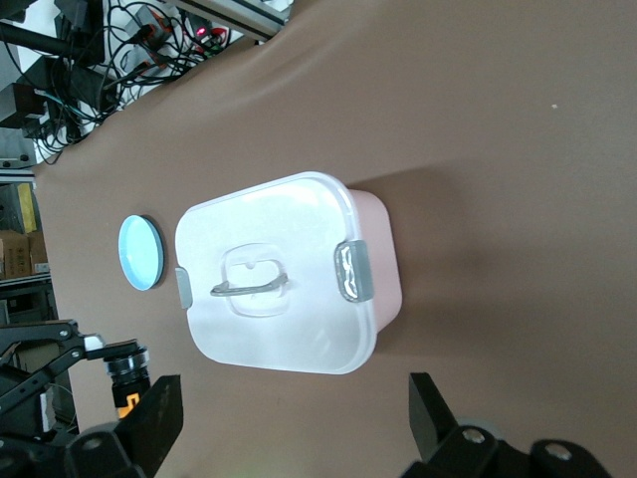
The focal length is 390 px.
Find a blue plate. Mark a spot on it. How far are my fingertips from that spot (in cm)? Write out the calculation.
Where the fingertips would meet: at (295, 380), depth ≈ 16.4 cm
Blue plate: at (140, 243), depth ≈ 94.4 cm
Ahead = object depth - fingertip depth = 94.4 - 16.4 = 78.0 cm
Right of the fingertips ≈ -43.2 cm
Down from the fingertips ≈ -5.3 cm
Straight-line distance = sqrt(ahead^2 + right^2 + down^2) = sqrt(78.0^2 + (-43.2)^2 + (-5.3)^2) = 89.3 cm
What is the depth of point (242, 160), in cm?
71.5
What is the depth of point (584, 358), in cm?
42.7
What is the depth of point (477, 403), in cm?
50.4
